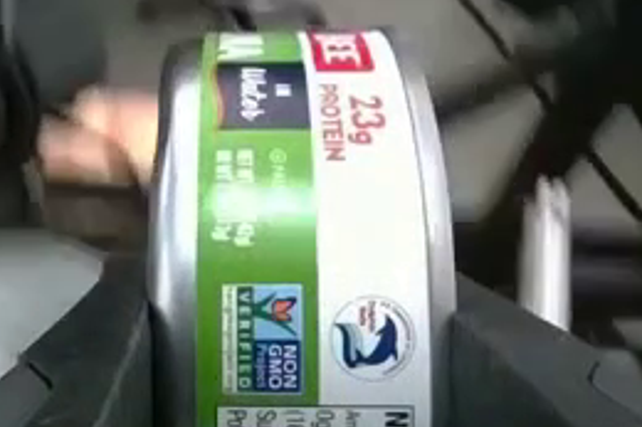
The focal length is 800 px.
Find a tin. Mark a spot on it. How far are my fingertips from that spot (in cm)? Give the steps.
Where the fingertips would meet: at (279, 300), depth ≈ 11.0 cm
Tin: at (300, 248), depth ≈ 8.4 cm
Ahead = object depth - fingertip depth = 8.4 - 11.0 = -2.6 cm
Right of the fingertips ≈ 0.0 cm
Down from the fingertips ≈ -1.0 cm
Distance = √(ahead² + right² + down²) = √((-2.6)² + 0.0² + (-1.0)²) = 2.8 cm
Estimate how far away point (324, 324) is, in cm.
8.3
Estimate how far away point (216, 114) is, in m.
0.092
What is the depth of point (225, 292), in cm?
8.4
